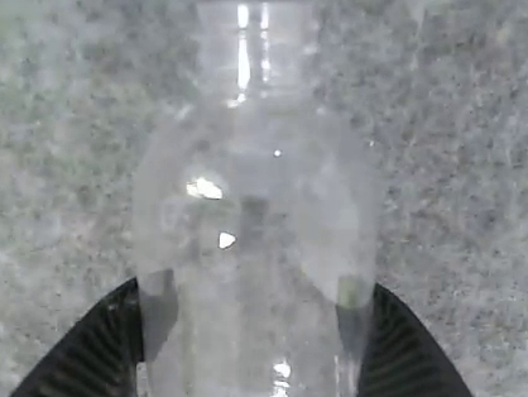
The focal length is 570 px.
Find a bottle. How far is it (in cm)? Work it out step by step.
Pixel: (255, 192)
Endpoints: (135, 252), (374, 252)
Size in pixels = 374 - 135 = 239 px
Physical size ≈ 5.7 cm
Depth = focal length · physical size / size in pixels = 570 · 5.7 / 239 = 13.6 cm
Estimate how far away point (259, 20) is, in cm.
12.4
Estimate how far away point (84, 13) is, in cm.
12.3
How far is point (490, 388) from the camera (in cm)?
16.2
